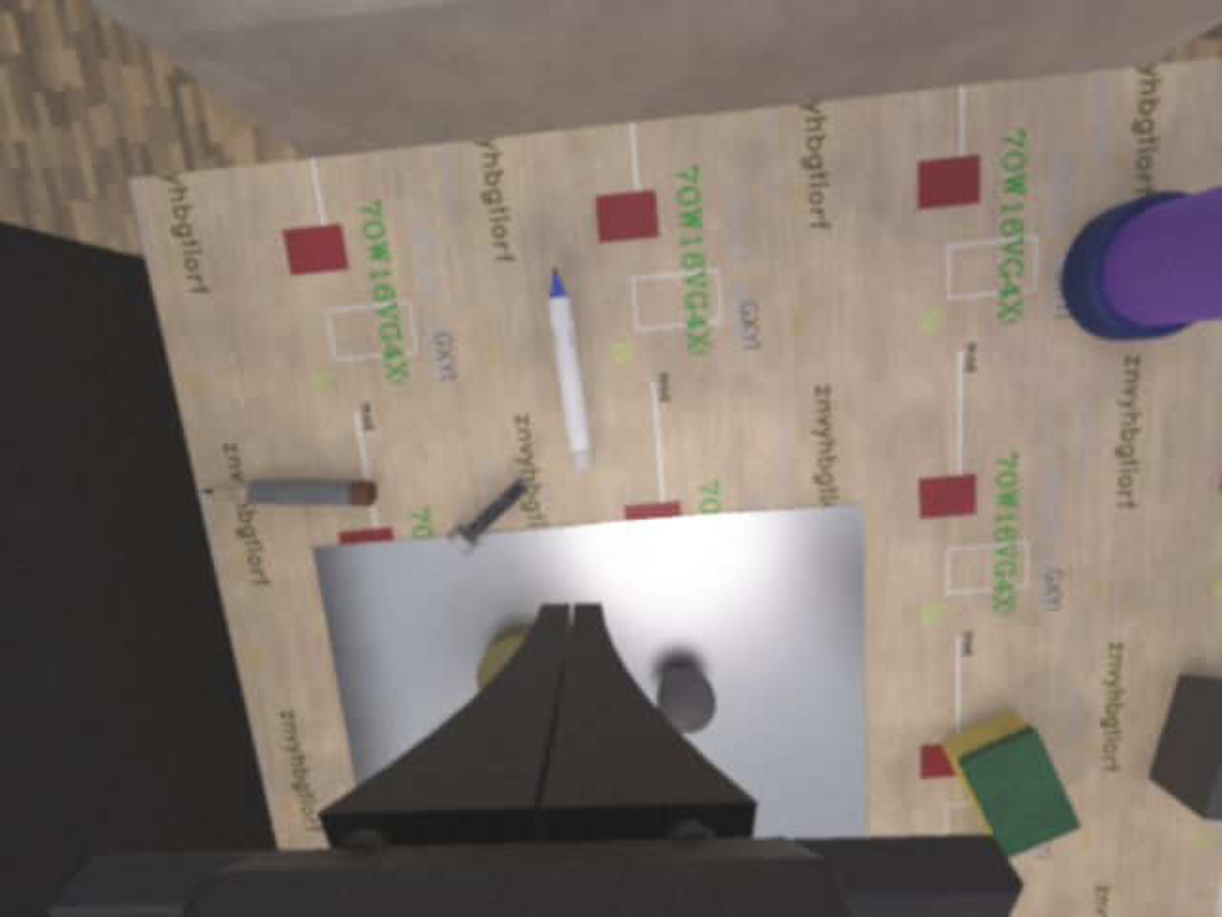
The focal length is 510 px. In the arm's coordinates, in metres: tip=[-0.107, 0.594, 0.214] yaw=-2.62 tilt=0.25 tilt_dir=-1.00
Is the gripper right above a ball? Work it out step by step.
Ball: at (686, 700)
Spot straight below the gripper: (603, 452)
Gap right in the picture ≈ 0.053 m
Gap up in the picture ≈ -0.167 m
Picture right, in the arm's axes = (cos(yaw), sin(yaw)) = (cos(-2.62), sin(-2.62)) = (-0.867, -0.498)
Picture up, in the arm's axes = (-sin(yaw), cos(yaw)) = (0.498, -0.867)
Move = gap right × picture right + gap up × picture up = 0.053 × (-0.867, -0.498) + (-0.167) × (0.498, -0.867) = (-0.129, 0.118) m
Target = tip + move = (-0.107, 0.594) + (-0.129, 0.118) = (-0.236, 0.712) m
Distance to move = √((-0.129)² + 0.118²) = 0.175 m
Lined up (within 0.02 m)? 0.175 ≥ 0.02, so no
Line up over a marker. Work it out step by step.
Marker: at (569, 375)
Spot straight below the gripper: (603, 452)
Gap right in the picture ≈ -0.020 m
Gap up in the picture ≈ 0.054 m
Picture right, in the arm's axes = (cos(yaw), sin(yaw)) = (cos(-2.62), sin(-2.62)) = (-0.867, -0.498)
Picture up, in the arm's axes = (-sin(yaw), cos(yaw)) = (0.498, -0.867)
Move = gap right × picture right + gap up × picture up = -0.020 × (-0.867, -0.498) + 0.054 × (0.498, -0.867) = (0.044, -0.037) m
Target = tip + move = (-0.107, 0.594) + (0.044, -0.037) = (-0.063, 0.557) m
Distance to move = √(0.044² + (-0.037)²) = 0.057 m
Lined up to begin with (within 0.02 m)? 0.057 ≥ 0.02, so no
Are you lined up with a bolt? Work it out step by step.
Bolt: at (485, 518)
Spot straight below the gripper: (603, 452)
Gap right in the picture ≈ -0.082 m
Gap up in the picture ≈ -0.043 m
Picture right, in the arm's axes = (cos(yaw), sin(yaw)) = (cos(-2.62), sin(-2.62)) = (-0.867, -0.498)
Picture up, in the arm's axes = (-sin(yaw), cos(yaw)) = (0.498, -0.867)
Move = gap right × picture right + gap up × picture up = -0.082 × (-0.867, -0.498) + (-0.043) × (0.498, -0.867) = (0.050, 0.078) m
Target = tip + move = (-0.107, 0.594) + (0.050, 0.078) = (-0.057, 0.672) m
Distance to move = √(0.050² + 0.078²) = 0.093 m
Lined up (within 0.02 m)? 0.093 ≥ 0.02, so no
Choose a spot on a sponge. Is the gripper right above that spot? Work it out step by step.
Sponge: at (1012, 784)
Spot straight below the gripper: (603, 452)
Gap right in the picture ≈ 0.293 m
Gap up in the picture ≈ -0.249 m
Picture right, in the arm's axes = (cos(yaw), sin(yaw)) = (cos(-2.62), sin(-2.62)) = (-0.867, -0.498)
Picture up, in the arm's axes = (-sin(yaw), cos(yaw)) = (0.498, -0.867)
Move = gap right × picture right + gap up × picture up = 0.293 × (-0.867, -0.498) + (-0.249) × (0.498, -0.867) = (-0.378, 0.070) m
Target = tip + move = (-0.107, 0.594) + (-0.378, 0.070) = (-0.485, 0.664) m
Distance to move = √((-0.378)² + 0.070²) = 0.384 m
Lined up (within 0.02 m)? 0.384 ≥ 0.02, so no
